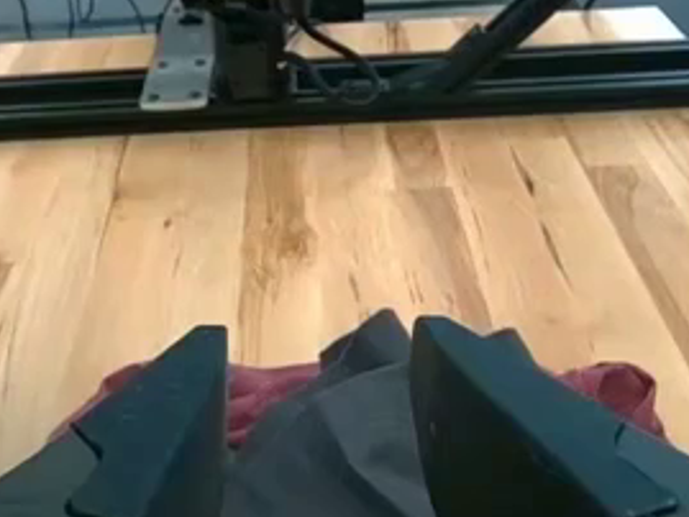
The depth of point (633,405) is 366 mm.
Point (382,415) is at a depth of 301 mm.
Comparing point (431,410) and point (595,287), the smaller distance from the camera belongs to point (431,410).
